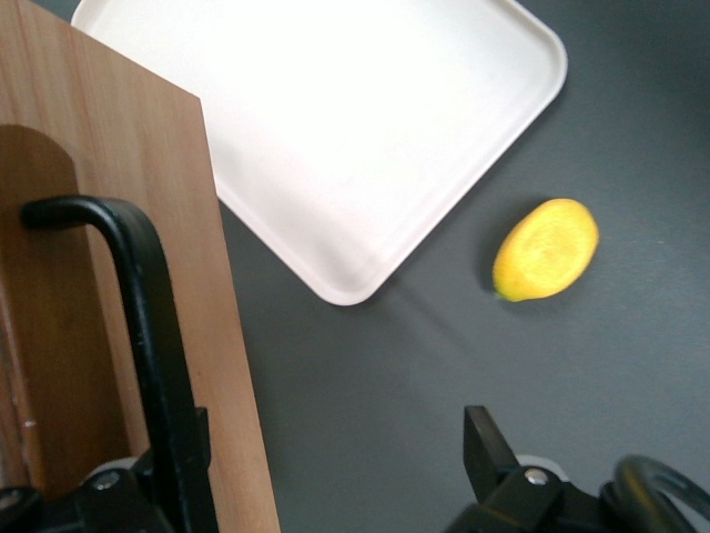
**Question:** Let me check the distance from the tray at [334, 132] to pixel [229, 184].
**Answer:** around 10.8cm

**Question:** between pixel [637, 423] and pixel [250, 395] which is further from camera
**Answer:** pixel [637, 423]

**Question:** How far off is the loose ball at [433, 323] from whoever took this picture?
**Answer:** loose ball not visible

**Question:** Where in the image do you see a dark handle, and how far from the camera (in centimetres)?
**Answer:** [144, 322], 10.7cm

